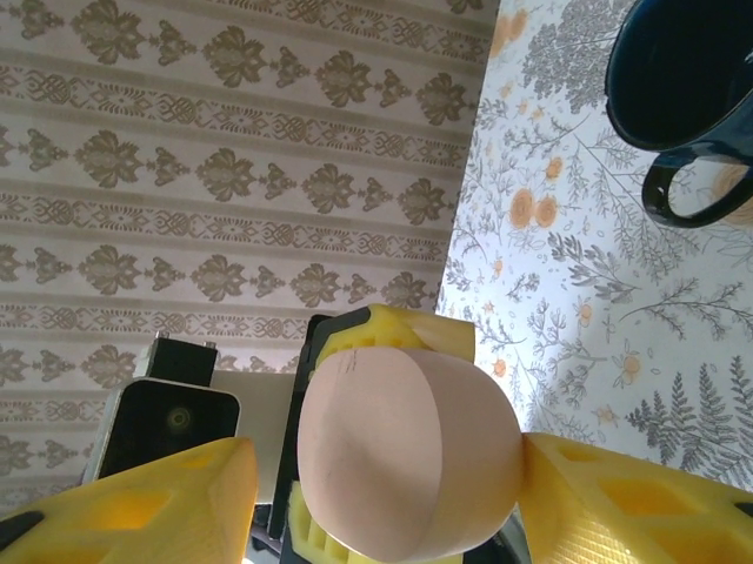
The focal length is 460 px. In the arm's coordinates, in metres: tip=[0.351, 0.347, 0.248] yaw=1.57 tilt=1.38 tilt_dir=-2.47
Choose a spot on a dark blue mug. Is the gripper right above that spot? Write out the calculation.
Dark blue mug: at (680, 61)
Going straight down, the gripper lands at: (385, 456)
Error right in the picture: about -0.017 m (measured in the arm's xy plane; from this camera angle, the point appears right of the landing spot)
Error up in the picture: about 0.196 m
Picture right, in the arm's axes = (cos(yaw), sin(yaw)) = (cos(1.57), sin(1.57)) = (0.001, 1.000)
Picture up, in the arm's axes = (-sin(yaw), cos(yaw)) = (-1.000, 0.001)
Move = error right * picture right + error up * picture up = -0.017 * (0.001, 1.000) + 0.196 * (-1.000, 0.001) = (-0.196, -0.017) m
Goal = tip + move = (0.351, 0.347) + (-0.196, -0.017) = (0.155, 0.330) m
Length of the move = sqrt((-0.196)^2 + (-0.017)^2) = 0.197 m
Lined up (within 0.02 m)? 0.197 >= 0.02, so no
